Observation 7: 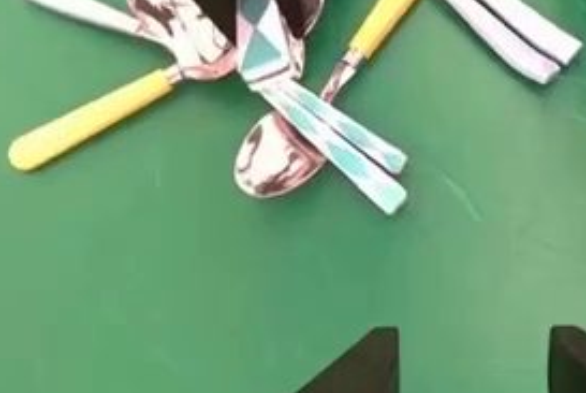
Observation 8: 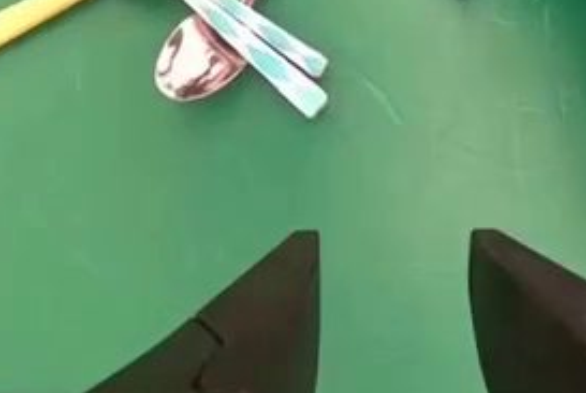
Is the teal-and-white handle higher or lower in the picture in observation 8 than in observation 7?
higher
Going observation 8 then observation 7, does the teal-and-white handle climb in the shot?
no
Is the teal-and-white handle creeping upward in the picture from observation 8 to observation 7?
no
